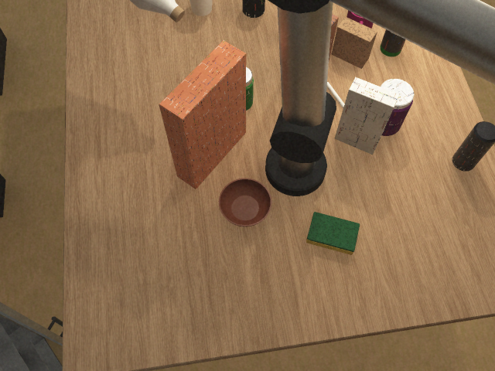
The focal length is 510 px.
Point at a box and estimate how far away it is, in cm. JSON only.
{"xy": [353, 42], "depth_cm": 125.3}
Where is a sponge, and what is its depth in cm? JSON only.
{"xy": [332, 233], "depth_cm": 107.8}
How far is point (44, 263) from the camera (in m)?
1.965
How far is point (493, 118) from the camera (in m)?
2.281
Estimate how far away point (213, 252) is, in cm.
108.4
